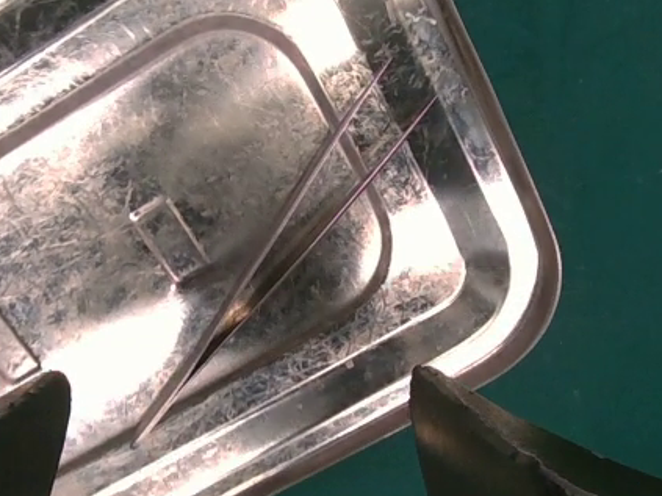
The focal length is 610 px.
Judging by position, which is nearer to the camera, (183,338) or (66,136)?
(66,136)

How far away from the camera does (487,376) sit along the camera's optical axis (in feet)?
0.621

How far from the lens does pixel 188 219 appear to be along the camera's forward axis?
0.168 meters

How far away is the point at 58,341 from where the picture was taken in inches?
6.78

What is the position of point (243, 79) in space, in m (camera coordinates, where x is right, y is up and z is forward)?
(-0.023, 0.044, 0.161)

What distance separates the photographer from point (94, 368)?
0.176 m

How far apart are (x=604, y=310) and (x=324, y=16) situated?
0.122 metres

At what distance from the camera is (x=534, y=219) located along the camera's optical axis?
0.179m

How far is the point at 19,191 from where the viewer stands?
0.523ft

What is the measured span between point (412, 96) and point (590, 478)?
11.2 cm

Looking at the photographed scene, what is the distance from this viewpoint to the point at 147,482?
189mm

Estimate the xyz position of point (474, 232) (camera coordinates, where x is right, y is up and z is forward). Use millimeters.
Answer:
(41, 4, 180)

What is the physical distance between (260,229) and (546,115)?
0.086 metres

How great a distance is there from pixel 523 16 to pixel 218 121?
0.280ft

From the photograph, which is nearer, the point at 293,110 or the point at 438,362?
the point at 293,110

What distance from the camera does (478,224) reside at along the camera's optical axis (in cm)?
18.0

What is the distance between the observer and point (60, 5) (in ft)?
0.489

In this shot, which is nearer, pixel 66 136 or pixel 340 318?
pixel 66 136

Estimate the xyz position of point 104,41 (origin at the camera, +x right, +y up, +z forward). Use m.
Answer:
(-0.058, 0.053, 0.153)

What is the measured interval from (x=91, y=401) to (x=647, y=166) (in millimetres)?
178

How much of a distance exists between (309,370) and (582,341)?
87 mm
